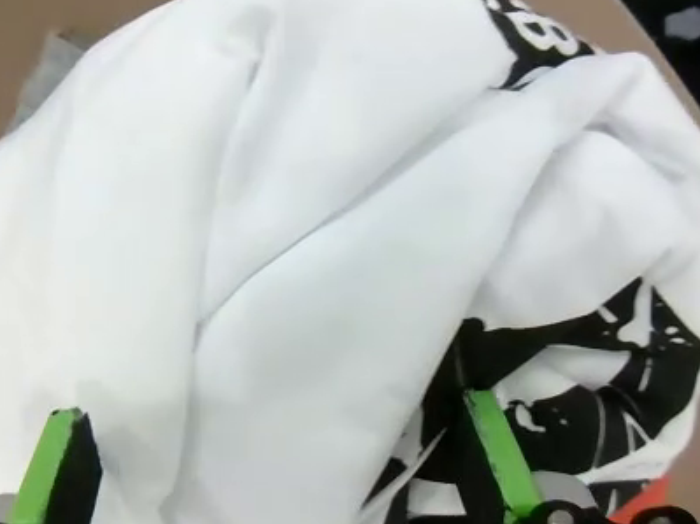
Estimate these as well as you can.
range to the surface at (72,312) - 13.4 cm
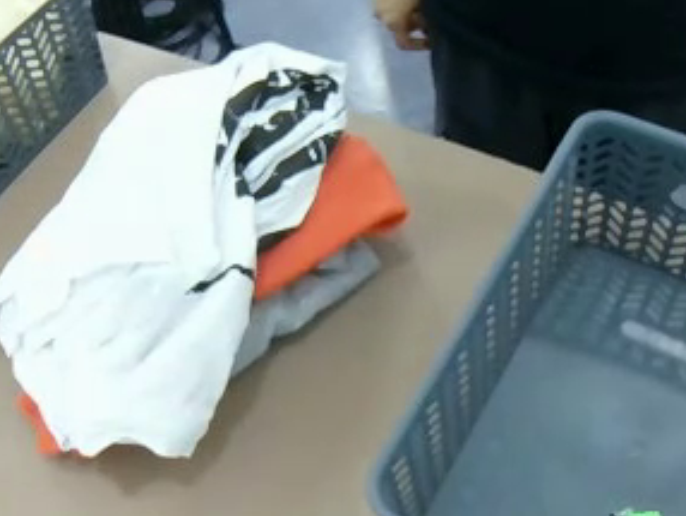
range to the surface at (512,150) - 102.7 cm
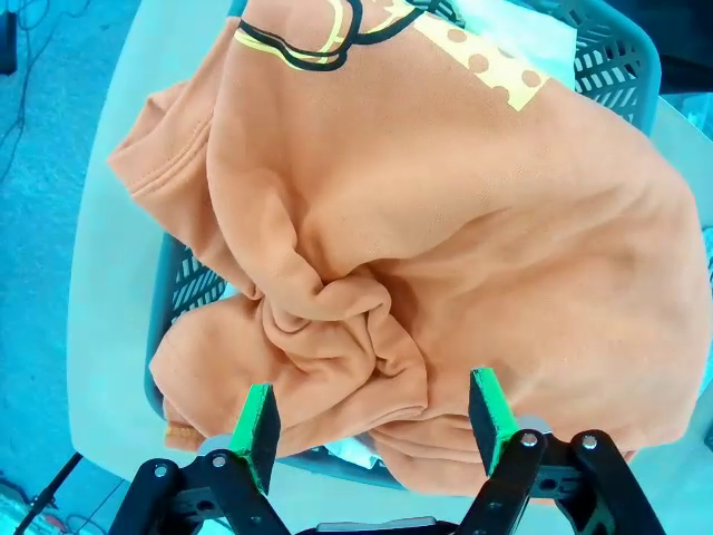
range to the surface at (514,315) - 15.5 cm
